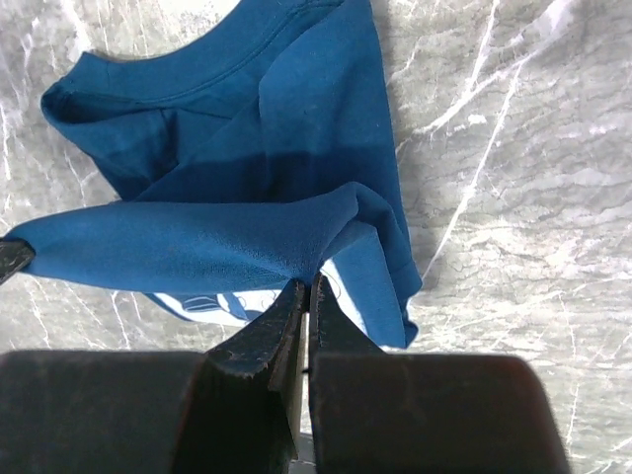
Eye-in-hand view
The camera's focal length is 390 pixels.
sensor-to-spot at 493,273 distance:
26 cm
more distant of the spot at 37,157 / the spot at 353,186:
the spot at 37,157
distance from camera to the spot at 158,55:
24 cm
the spot at 617,383 camera distance:
29 cm
Euclidean distance the spot at 414,62 to the spot at 226,20:
10 cm
depth of the spot at 226,20:
21 cm
